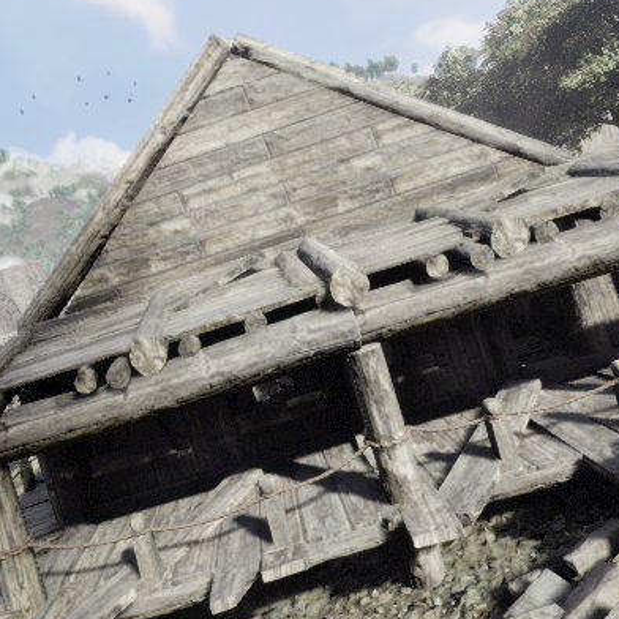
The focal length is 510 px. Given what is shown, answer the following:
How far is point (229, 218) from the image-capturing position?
7841 mm

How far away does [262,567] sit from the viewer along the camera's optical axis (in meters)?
4.94

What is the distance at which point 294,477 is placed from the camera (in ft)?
22.8

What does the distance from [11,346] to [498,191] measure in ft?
23.0

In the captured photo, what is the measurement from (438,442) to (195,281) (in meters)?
4.16

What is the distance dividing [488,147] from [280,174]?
310cm

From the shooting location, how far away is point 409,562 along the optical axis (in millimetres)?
5507

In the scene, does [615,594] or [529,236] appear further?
[529,236]

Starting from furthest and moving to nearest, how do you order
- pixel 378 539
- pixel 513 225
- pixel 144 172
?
1. pixel 144 172
2. pixel 513 225
3. pixel 378 539

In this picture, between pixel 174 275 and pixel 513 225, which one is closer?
pixel 513 225

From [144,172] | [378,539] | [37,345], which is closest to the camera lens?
[378,539]

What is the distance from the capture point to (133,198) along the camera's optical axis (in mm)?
7662

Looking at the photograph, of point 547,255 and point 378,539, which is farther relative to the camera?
point 547,255

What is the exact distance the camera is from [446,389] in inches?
316

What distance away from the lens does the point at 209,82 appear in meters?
7.66

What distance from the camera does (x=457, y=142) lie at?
319 inches

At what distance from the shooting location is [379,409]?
5442 mm

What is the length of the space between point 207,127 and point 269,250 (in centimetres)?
200

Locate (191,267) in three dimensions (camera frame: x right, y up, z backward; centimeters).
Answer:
(-185, 62, -784)

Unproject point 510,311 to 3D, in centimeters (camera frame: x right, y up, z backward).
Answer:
(454, -13, -1215)

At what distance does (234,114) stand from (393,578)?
6698 millimetres

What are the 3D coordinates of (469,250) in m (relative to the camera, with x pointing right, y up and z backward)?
(1.70, 0.60, -5.79)

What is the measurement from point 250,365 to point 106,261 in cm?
367
